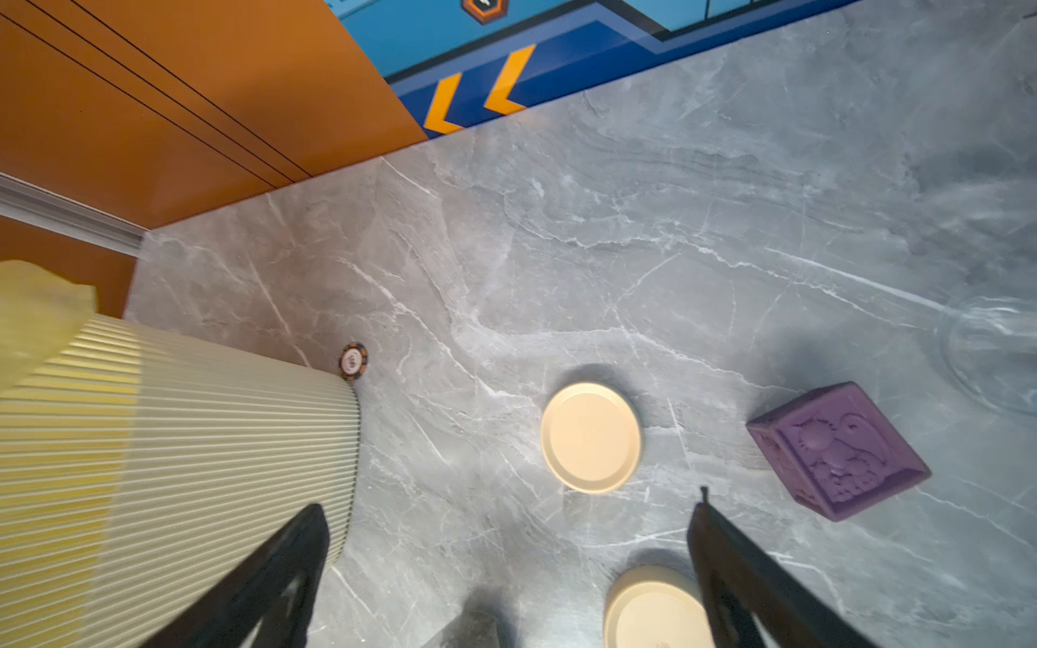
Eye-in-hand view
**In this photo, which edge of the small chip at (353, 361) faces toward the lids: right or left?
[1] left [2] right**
2

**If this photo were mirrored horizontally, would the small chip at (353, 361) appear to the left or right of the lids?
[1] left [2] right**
2

